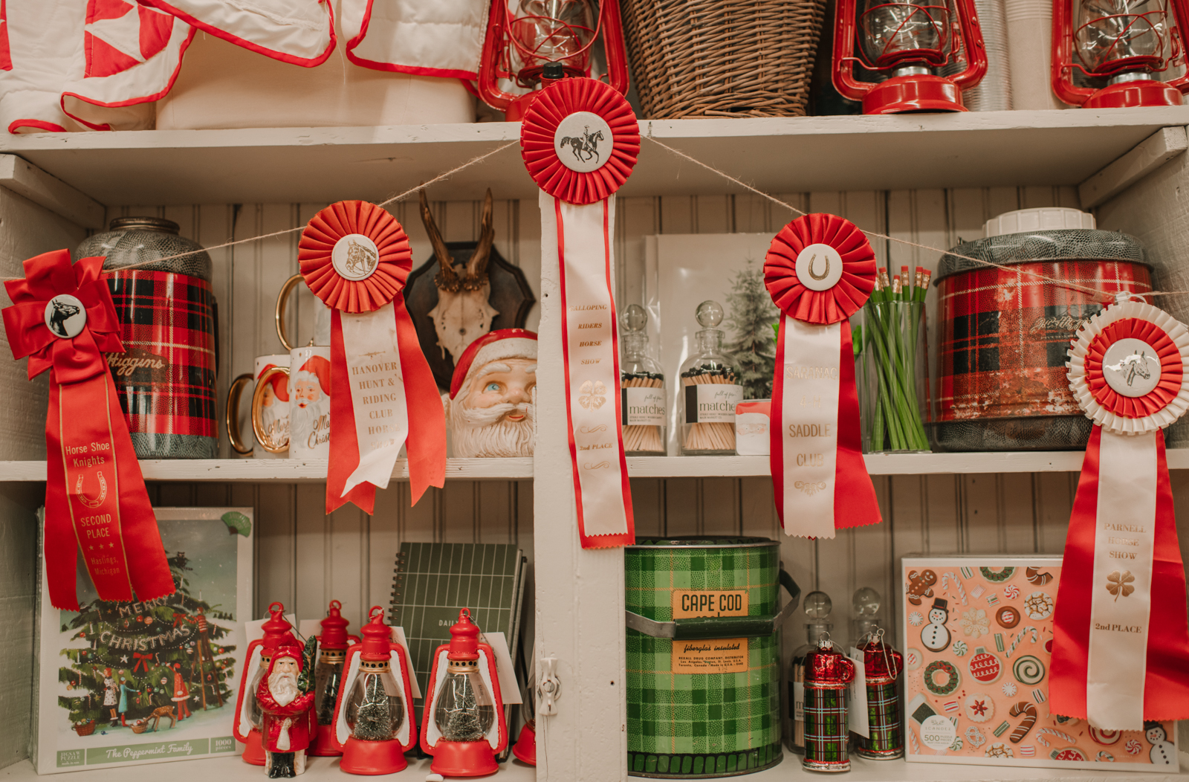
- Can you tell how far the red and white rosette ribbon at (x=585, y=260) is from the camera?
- Approx. 87.8 centimeters
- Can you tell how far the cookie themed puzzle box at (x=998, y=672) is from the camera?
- Approx. 93.0 centimeters
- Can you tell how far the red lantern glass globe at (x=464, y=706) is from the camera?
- Approx. 90.2 centimeters
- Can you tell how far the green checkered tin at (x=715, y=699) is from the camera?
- Approx. 90.3 centimeters
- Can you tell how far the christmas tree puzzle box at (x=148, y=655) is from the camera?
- Approx. 96.8 centimeters
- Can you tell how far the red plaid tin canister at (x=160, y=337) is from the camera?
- Approx. 95.1 centimeters
